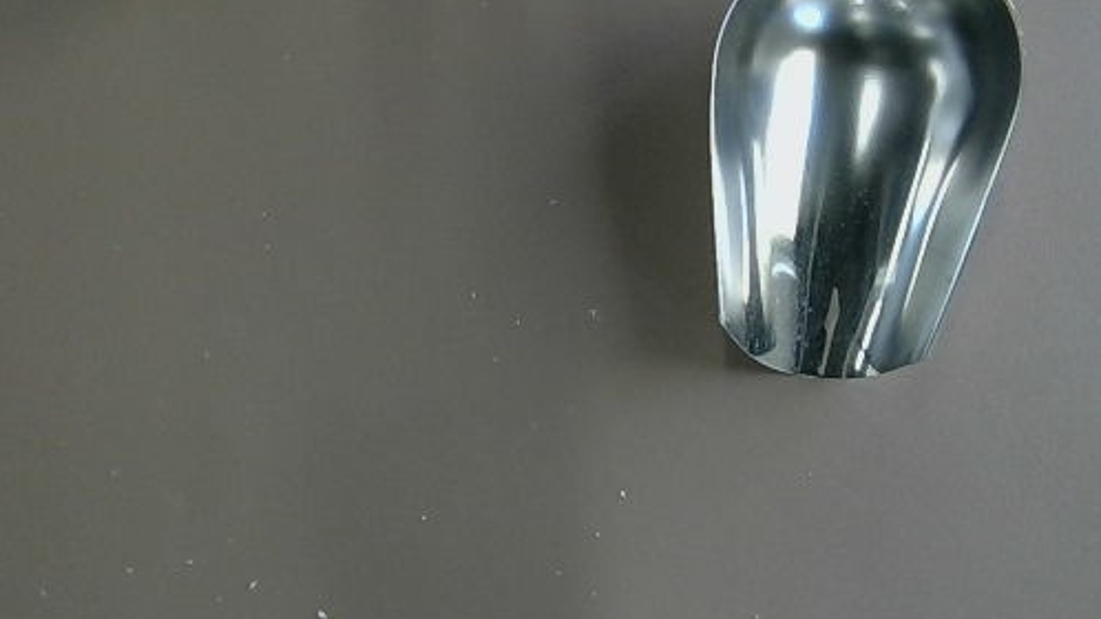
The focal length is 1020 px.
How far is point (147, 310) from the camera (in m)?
0.368
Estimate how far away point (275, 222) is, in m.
0.368
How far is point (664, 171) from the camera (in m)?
0.361
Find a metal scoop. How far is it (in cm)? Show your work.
Pixel: (867, 65)
Edges: (715, 61), (1018, 61)
Size in pixels = 1018 - 715 = 303 px
True size ≈ 9.3 cm
Depth = focal length × true size / size in pixels = 1020 × 9.3 / 303 = 31.3 cm
